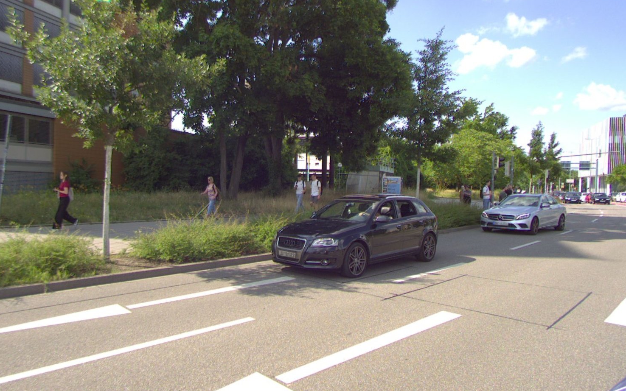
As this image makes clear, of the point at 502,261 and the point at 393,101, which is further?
the point at 393,101

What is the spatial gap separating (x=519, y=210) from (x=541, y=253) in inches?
213

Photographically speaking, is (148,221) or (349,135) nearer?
(148,221)

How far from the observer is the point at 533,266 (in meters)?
8.80

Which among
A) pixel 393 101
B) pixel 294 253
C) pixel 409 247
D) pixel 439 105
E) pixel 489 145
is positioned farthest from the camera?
pixel 489 145

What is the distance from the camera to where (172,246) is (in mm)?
8085

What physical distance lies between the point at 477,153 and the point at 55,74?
157 ft

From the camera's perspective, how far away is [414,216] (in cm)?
913

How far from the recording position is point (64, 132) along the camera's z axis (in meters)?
22.5

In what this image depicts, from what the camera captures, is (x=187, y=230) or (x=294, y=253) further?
(x=187, y=230)

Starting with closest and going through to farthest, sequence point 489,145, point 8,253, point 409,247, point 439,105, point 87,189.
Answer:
point 8,253 < point 409,247 < point 439,105 < point 87,189 < point 489,145

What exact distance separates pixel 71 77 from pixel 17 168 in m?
18.1

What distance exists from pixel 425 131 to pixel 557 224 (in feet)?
20.7

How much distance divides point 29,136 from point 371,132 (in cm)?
1953

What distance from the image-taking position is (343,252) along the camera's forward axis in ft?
23.6

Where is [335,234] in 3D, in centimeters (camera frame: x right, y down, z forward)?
(39, 65, 737)

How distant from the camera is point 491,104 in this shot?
6860 cm

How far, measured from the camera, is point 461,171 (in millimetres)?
49574

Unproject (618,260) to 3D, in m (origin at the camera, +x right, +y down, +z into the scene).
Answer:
(6.70, 1.37, 9.91)

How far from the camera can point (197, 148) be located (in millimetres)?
30952

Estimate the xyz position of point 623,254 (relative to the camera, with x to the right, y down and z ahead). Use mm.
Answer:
(7356, 1357, 10731)

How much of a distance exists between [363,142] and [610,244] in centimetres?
1093

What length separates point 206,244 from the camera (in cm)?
839
